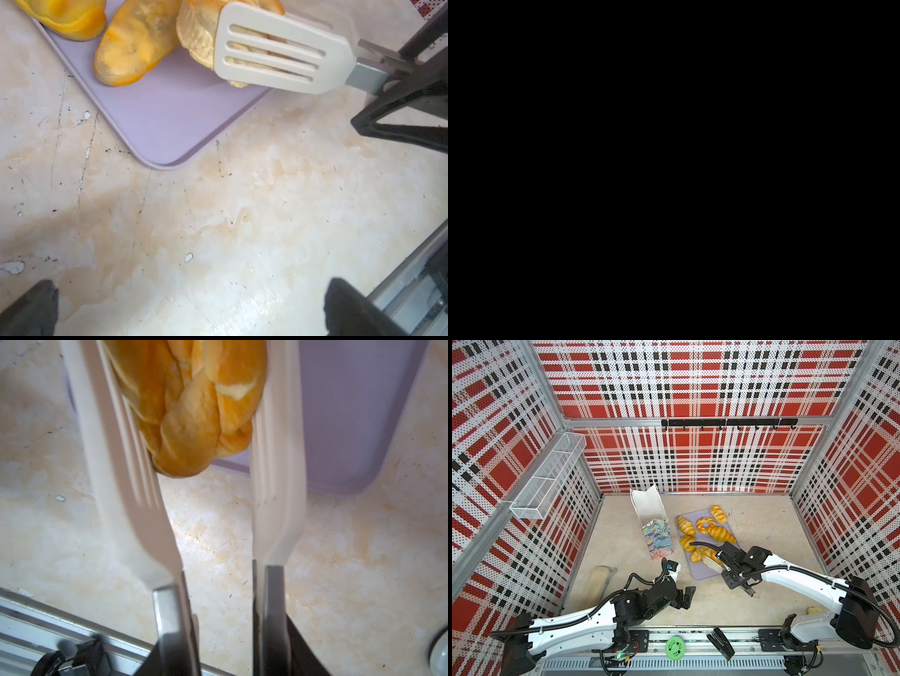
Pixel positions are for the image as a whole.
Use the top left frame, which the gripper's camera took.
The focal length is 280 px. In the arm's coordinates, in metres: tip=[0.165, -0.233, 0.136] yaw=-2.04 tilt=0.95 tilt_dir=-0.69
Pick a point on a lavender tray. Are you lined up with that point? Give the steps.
Lavender tray: pixel (175, 118)
Going straight down, the gripper lands at: (137, 291)
Error right in the picture ≈ 0.026 m
Error up in the picture ≈ 0.137 m
Picture right, in the arm's axes = (cos(yaw), sin(yaw)) = (cos(-2.04), sin(-2.04)) = (-0.452, -0.892)
Picture up, in the arm's axes = (-sin(yaw), cos(yaw)) = (0.892, -0.452)
Move = error right · picture right + error up · picture up = 0.026 · (-0.452, -0.892) + 0.137 · (0.892, -0.452) = (0.110, -0.085) m
Goal = tip + move = (0.165, -0.233) + (0.110, -0.085) = (0.275, -0.318) m
Length of the move = √(0.110² + (-0.085)²) = 0.139 m
Lined up (within 0.02 m)? 0.139 ≥ 0.02, so no
